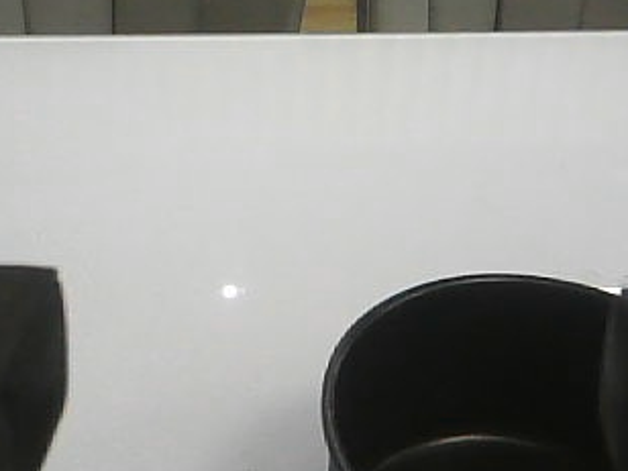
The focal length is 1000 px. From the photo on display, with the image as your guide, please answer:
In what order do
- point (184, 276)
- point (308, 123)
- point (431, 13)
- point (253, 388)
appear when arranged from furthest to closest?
point (431, 13)
point (308, 123)
point (184, 276)
point (253, 388)

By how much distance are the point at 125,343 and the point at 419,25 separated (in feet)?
2.903

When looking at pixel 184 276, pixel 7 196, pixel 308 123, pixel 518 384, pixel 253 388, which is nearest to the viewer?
pixel 518 384

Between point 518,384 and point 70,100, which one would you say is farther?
point 70,100

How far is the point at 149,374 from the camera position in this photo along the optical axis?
0.499 meters

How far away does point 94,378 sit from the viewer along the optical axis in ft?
1.619

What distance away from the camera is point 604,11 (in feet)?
4.378

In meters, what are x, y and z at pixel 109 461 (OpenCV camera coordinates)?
(-0.088, 0.096, 0.450)

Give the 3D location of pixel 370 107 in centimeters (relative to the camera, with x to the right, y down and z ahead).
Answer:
(4.4, -10.0, 77.3)

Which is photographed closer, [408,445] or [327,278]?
[408,445]

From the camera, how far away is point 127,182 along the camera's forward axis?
25.63 inches

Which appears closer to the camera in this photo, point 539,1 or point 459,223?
point 459,223

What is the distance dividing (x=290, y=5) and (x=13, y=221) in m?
0.695

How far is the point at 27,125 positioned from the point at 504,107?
0.365 metres

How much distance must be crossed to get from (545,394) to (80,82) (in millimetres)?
466

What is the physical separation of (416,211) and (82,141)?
9.31 inches

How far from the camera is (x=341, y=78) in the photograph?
81.3 centimetres

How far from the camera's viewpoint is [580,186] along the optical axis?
68.7 centimetres

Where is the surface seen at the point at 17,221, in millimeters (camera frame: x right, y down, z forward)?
(-177, -9, 606)

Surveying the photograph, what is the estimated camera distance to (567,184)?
0.689 m

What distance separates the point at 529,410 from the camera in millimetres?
458

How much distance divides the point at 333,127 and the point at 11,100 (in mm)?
237

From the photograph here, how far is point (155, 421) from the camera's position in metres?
0.471
